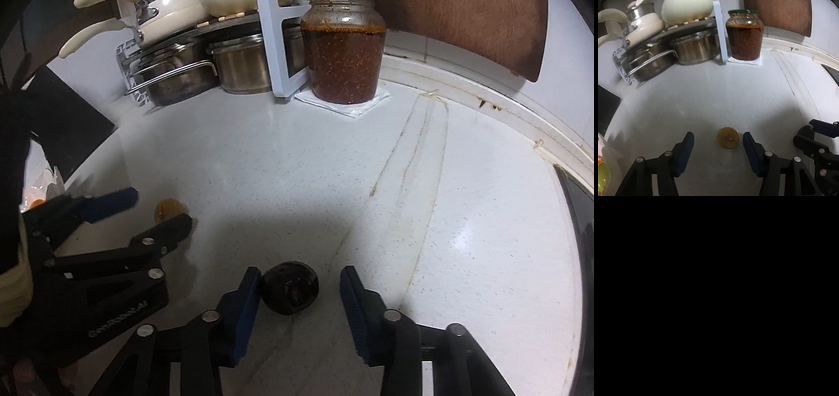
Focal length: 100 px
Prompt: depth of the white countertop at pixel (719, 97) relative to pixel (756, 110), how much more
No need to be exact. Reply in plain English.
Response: That's about 1 in.

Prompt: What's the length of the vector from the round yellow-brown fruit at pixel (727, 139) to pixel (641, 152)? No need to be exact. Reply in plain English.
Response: I'd say 6 in.

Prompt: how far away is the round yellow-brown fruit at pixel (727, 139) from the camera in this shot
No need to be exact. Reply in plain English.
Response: Roughly 4 in from the viewpoint.

